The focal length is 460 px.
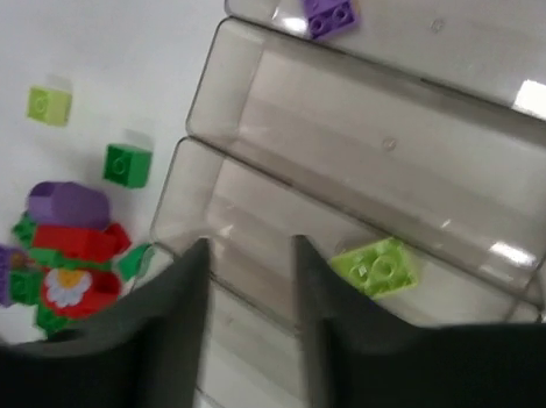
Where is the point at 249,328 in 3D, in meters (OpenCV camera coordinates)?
(-0.018, 0.096, 0.358)

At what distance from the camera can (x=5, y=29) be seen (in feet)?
1.514

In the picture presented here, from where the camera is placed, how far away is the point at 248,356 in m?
0.360

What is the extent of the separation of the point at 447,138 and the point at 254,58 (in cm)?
14.8

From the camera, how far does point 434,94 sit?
28.0 centimetres

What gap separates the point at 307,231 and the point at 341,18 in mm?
144

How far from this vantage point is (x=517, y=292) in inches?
10.63

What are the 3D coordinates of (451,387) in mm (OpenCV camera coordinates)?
(14, 15, 37)

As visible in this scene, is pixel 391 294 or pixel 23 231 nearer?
pixel 391 294

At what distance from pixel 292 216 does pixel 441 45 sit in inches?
5.84

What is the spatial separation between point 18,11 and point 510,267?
49.3 cm

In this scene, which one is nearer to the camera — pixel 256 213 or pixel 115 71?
pixel 256 213

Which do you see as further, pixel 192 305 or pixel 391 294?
pixel 391 294

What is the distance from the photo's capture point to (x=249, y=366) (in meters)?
0.361

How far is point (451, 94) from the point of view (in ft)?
0.904

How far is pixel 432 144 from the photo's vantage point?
0.930 ft

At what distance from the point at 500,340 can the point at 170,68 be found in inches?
14.58

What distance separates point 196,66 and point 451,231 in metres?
0.224

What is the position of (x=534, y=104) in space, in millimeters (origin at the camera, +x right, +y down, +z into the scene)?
(147, -56, 256)

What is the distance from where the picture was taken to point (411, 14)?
0.922 ft

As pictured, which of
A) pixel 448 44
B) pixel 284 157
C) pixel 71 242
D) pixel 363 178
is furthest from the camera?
pixel 71 242

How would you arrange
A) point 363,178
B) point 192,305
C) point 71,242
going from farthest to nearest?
1. point 71,242
2. point 363,178
3. point 192,305

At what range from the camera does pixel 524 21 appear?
254 millimetres
